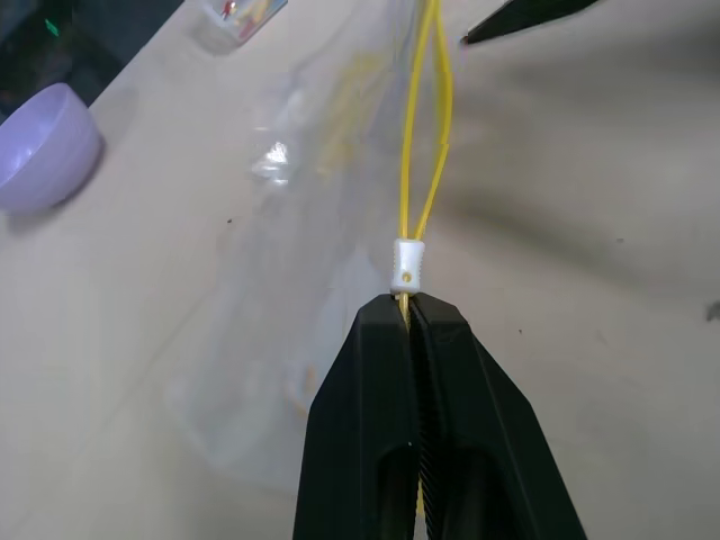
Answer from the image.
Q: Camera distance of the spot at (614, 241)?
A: I'd estimate 158 millimeters.
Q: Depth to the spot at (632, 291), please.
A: Its depth is about 147 millimeters.
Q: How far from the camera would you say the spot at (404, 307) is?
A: Its depth is about 91 millimeters.
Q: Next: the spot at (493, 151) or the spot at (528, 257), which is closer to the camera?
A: The spot at (528, 257) is the nearer one.
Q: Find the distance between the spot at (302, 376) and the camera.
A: About 188 millimeters from the camera.
